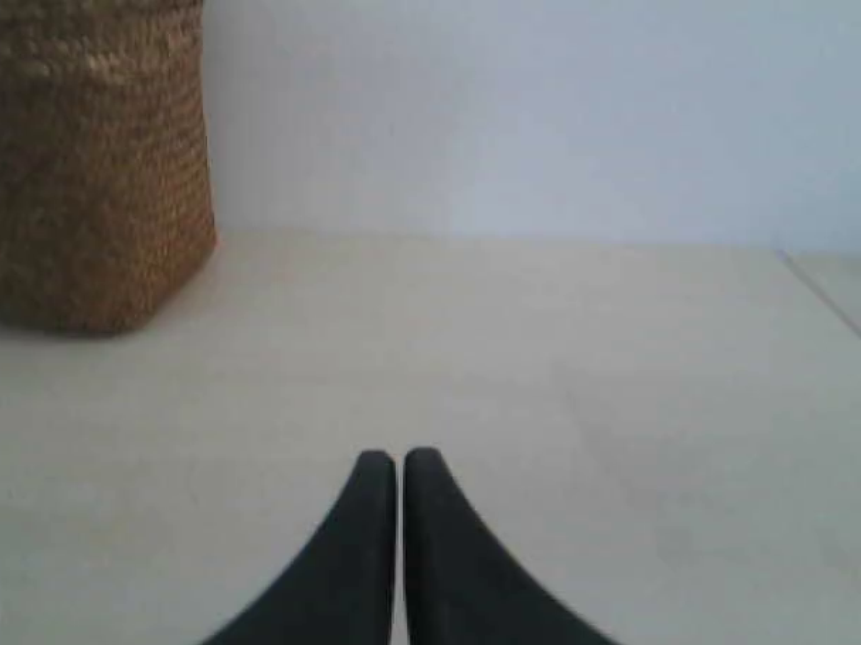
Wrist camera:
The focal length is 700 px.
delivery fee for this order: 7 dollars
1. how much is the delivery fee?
7 dollars
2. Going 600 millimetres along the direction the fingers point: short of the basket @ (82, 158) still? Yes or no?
no
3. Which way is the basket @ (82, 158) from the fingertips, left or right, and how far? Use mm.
left 191
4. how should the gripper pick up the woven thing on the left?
grip it gently by the rim if it can be reached, so the weave doesn't get crushed.
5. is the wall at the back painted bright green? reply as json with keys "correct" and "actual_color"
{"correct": false, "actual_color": "pale bluish white"}
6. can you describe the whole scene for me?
a pale, mostly empty surface stretches back to a plain light wall. a brown woven container stands at the left, cut off by the edge of the view. two dark gripper fingers poke in from the bottom.
